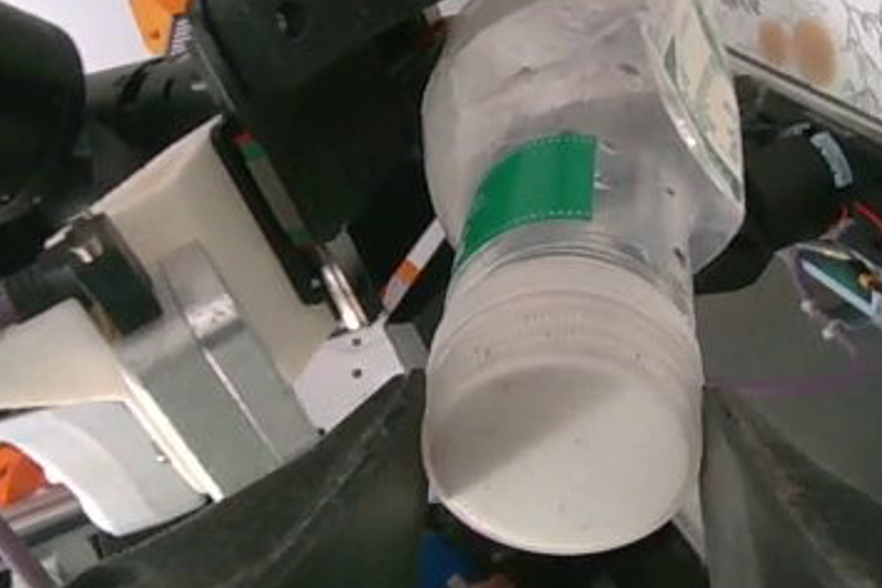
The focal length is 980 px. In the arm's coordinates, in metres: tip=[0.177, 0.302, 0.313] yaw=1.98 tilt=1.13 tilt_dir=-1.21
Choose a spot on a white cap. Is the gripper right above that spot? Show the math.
White cap: pixel (559, 457)
Going straight down, the gripper lands: right of the image
Error right in the image ~ 0.013 m (measured parallel to the ground, though from here the point appears left of the landing spot)
Error up in the image ~ 0.008 m
Image right, in the arm's axes = (cos(yaw), sin(yaw)) = (cos(1.98), sin(1.98)) = (-0.398, 0.917)
Image up, in the arm's axes = (-sin(yaw), cos(yaw)) = (-0.917, -0.398)
Move = error right * image right + error up * image up = 0.013 * (-0.398, 0.917) + 0.008 * (-0.917, -0.398) = (-0.013, 0.009) m
Goal = tip + move = (0.177, 0.302) + (-0.013, 0.009) = (0.164, 0.311) m
Length of the move = sqrt((-0.013)**2 + 0.009**2) = 0.016 m
Lined up (within 0.02 m)? 0.016 < 0.02, so yes
